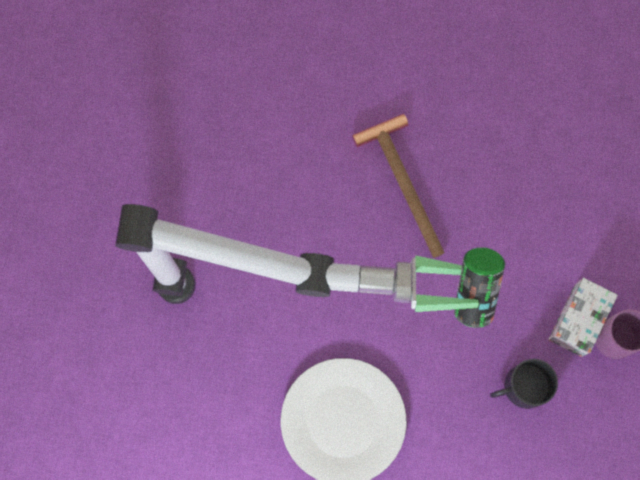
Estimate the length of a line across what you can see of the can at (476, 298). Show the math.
True size ≈ 13.2 cm
Opposite edges: (471, 326), (487, 248)
Size in the image = √((487 − 471)² + (326 − 248)²) = 80 px
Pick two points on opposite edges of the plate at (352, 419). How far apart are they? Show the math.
True size ≈ 23.0 cm
Opposite edges: (281, 419), (405, 419)
Size in the image = 405 − 281 = 124 px
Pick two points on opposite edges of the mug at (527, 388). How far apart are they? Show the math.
True size ≈ 9.8 cm
Opposite edges: (514, 404), (548, 364)
Size in the image = √((548 − 514)² + (404 − 364)²) = 52 px
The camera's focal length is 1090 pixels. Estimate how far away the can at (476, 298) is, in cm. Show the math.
Depth = focal length × true size / size in the image = 1090 × 13.2 / 80 = 179.8 cm
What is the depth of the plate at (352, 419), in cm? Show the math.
Depth = focal length × true size / size in the image = 1090 × 23.0 / 124 = 202.2 cm
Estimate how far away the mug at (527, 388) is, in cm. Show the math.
Depth = focal length × true size / size in the image = 1090 × 9.8 / 52 = 205.4 cm
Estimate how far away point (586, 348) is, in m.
1.993
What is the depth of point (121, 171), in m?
2.151
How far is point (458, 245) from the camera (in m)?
2.114
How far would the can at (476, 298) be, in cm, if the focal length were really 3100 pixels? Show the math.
Depth = focal length × true size / size in the image = 3100 × 13.2 / 80 = 511.5 cm
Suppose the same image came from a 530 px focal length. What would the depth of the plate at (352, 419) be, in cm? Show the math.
Depth = focal length × true size / size in the image = 530 × 23.0 / 124 = 98.3 cm
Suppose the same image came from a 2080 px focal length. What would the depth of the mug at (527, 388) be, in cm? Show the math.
Depth = focal length × true size / size in the image = 2080 × 9.8 / 52 = 392.0 cm
